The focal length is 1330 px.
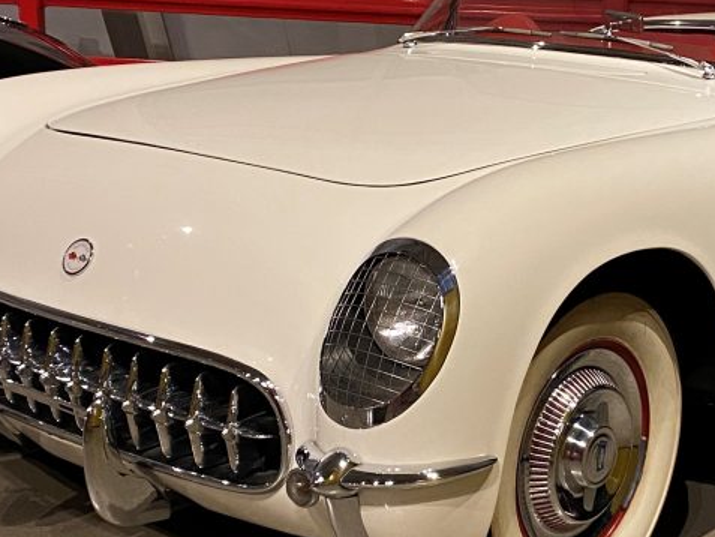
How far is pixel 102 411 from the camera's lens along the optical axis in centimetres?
215

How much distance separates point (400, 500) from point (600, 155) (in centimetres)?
69

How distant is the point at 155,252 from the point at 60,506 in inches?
32.5

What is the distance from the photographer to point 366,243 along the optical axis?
81.7 inches

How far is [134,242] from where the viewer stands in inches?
89.1

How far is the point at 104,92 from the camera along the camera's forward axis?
3.15m

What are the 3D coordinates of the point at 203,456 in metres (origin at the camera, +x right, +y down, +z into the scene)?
(-0.24, 0.29, 2.08)

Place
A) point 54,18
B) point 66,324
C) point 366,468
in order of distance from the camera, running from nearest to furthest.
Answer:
point 366,468 → point 66,324 → point 54,18

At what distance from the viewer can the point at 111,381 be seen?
218cm

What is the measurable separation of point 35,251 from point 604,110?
3.59ft

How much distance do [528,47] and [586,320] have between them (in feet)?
3.53

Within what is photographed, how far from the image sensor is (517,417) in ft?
6.83

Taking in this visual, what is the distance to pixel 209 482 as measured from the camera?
208cm

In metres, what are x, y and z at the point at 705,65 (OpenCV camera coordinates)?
(0.76, -0.44, 2.83)

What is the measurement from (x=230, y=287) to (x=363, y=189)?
277 mm

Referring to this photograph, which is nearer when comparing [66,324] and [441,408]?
[441,408]

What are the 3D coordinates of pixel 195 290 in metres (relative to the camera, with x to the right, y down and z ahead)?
(-0.26, 0.03, 2.14)

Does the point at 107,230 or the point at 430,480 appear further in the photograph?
the point at 107,230

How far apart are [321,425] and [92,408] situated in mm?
418

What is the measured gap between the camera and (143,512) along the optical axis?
2223mm

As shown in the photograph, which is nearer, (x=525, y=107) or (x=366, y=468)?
(x=366, y=468)

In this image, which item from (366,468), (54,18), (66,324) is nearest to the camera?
(366,468)

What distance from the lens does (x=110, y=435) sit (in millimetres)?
2172
